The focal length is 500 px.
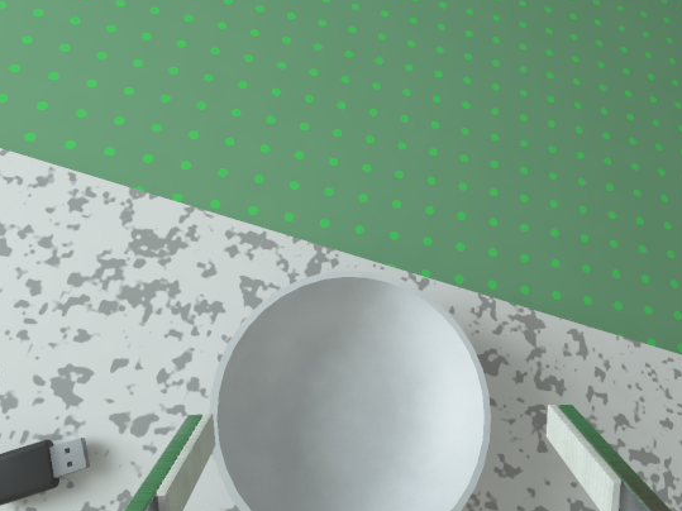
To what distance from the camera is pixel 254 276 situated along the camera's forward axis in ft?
0.795

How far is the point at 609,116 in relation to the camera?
1.028 ft

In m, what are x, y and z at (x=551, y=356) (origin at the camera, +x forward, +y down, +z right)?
(0.250, 0.052, 0.108)

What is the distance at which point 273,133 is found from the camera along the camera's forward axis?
0.894 ft

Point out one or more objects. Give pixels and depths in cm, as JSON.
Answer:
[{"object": "USB stick", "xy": [34, 468], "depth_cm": 19.5}, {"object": "bowl", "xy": [349, 419], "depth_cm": 22.2}]

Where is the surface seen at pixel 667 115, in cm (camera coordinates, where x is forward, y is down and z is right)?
(32.1, -9.2, 21.4)

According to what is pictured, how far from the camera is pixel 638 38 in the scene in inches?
13.45

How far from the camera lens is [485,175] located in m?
0.284

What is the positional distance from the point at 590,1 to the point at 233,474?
37.3 centimetres

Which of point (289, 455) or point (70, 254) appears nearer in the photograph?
point (289, 455)

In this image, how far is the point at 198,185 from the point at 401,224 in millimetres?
107

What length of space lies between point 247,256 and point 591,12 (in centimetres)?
29.4

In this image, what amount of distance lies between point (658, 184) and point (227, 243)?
260 mm

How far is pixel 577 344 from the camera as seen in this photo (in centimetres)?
25.5

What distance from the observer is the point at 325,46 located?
29.8 centimetres

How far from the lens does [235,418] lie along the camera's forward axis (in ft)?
0.669
